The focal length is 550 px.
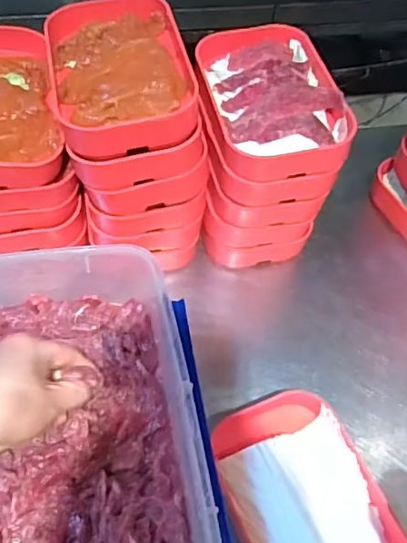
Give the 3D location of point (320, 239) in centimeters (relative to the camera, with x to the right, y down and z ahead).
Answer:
(13.8, -3.9, 66.1)

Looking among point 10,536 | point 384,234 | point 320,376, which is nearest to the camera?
point 10,536

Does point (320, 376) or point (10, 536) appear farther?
point (320, 376)

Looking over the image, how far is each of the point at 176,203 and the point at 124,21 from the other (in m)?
0.193

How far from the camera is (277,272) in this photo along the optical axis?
63.9 centimetres

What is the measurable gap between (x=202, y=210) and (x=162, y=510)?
28.9 cm

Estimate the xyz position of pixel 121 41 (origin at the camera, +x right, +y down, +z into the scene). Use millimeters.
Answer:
(-80, -225, 531)

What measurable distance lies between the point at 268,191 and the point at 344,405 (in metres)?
0.229

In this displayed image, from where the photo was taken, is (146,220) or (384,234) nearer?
(146,220)

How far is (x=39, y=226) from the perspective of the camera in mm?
548

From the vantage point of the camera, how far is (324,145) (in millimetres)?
508

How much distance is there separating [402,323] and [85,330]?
13.59 inches

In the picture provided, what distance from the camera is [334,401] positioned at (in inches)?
22.22

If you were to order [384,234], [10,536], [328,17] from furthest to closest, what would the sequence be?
[328,17], [384,234], [10,536]

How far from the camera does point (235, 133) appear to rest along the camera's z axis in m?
0.526

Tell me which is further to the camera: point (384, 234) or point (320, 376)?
point (384, 234)

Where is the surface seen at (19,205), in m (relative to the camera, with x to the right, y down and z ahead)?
(-0.173, -0.062, 0.509)

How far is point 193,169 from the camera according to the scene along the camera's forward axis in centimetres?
50.8

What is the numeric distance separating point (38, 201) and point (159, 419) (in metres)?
0.230

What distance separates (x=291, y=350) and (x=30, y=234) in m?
0.298

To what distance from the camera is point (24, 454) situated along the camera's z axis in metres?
0.421

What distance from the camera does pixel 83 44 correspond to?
1.738 ft

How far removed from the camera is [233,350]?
0.574m
